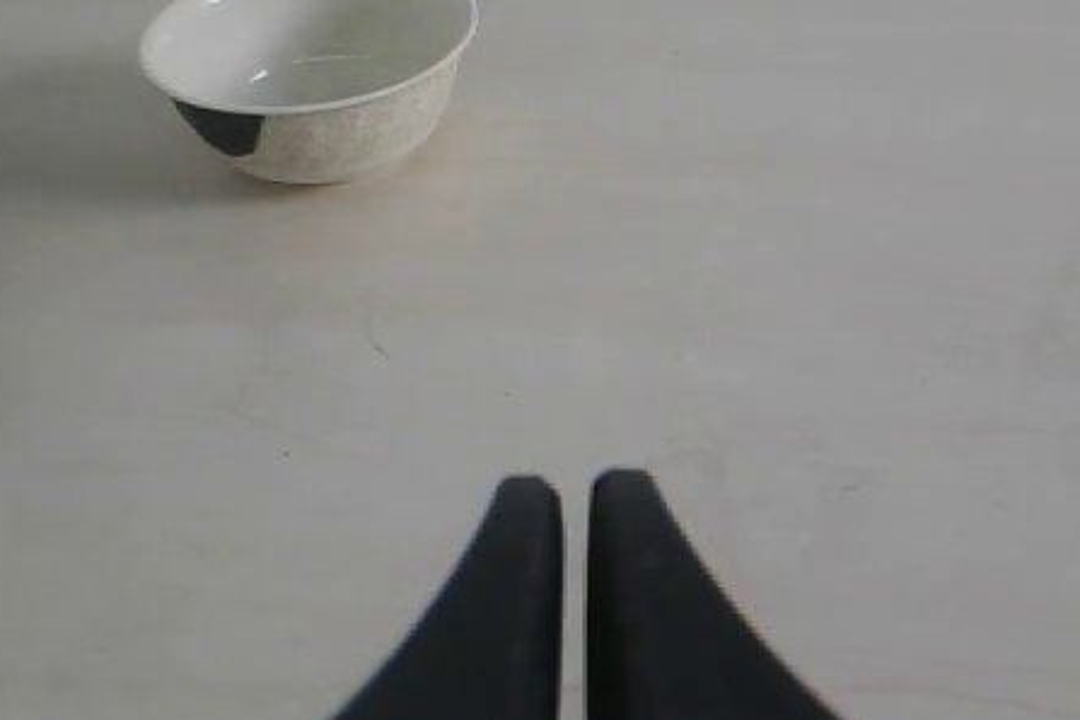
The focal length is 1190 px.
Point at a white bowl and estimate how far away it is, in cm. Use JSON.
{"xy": [310, 66], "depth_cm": 50.3}
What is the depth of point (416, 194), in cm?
45.8
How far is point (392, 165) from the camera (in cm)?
47.5
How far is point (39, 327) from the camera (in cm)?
40.5
